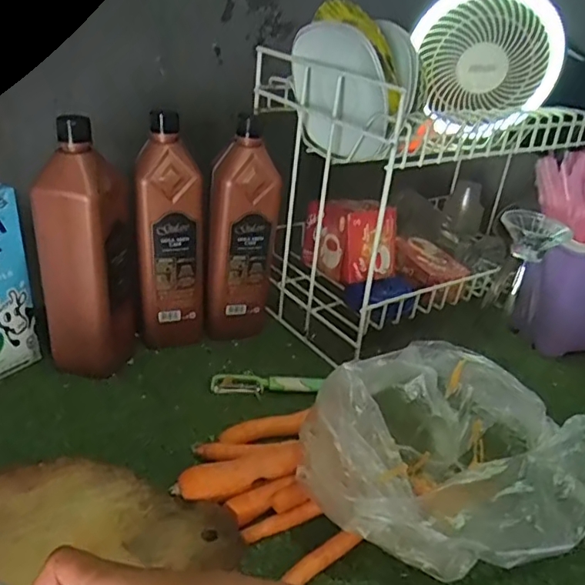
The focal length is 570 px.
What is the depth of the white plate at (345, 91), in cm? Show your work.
Edge pixels: (341, 23), (341, 159)
True size ≈ 14.2 cm
Size in the image = 159 - 23 = 136 px
Distance from the camera = focal length * true size / size in the image = 570 * 14.2 / 136 = 59.5 cm
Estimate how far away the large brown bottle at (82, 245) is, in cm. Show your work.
Edge pixels: (72, 114), (95, 377)
True size ≈ 26.8 cm
Size in the image = sqrt((95 - 72)^2 + (377 - 114)^2) = 264 px
Distance from the camera = focal length * true size / size in the image = 570 * 26.8 / 264 = 57.9 cm
